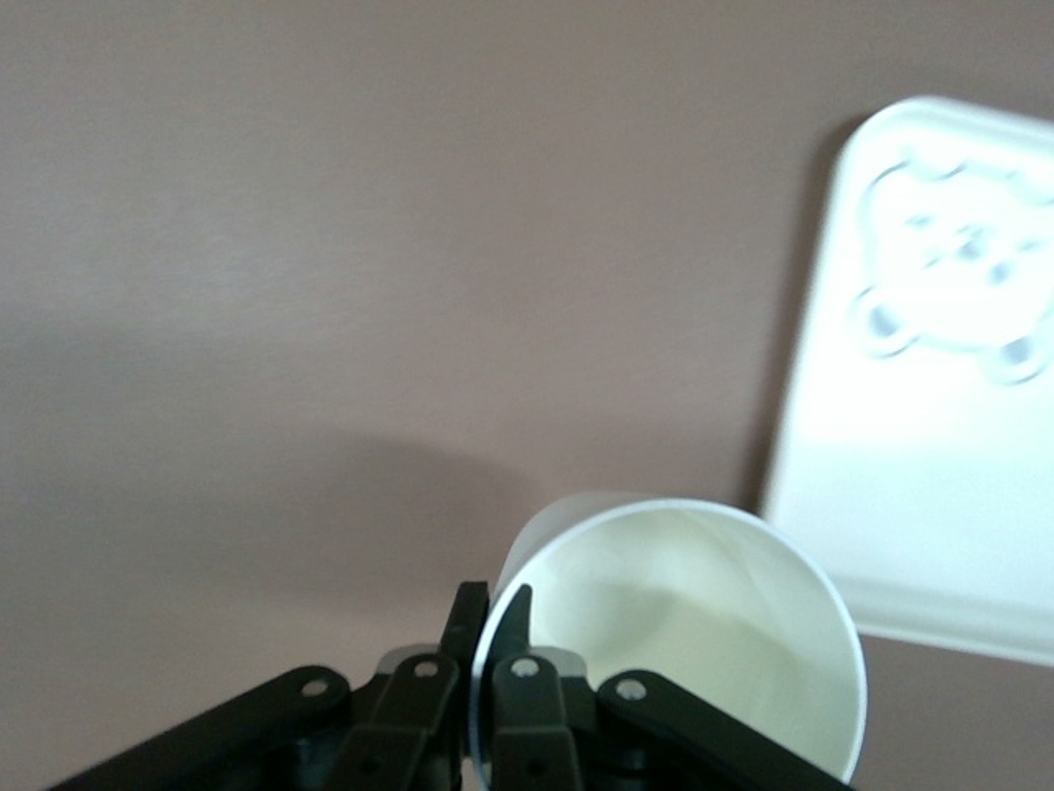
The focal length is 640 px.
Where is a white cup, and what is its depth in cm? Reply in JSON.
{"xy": [679, 589], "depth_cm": 19.1}
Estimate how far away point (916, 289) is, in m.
0.272
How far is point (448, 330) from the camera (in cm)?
26.4
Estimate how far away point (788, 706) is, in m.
0.152
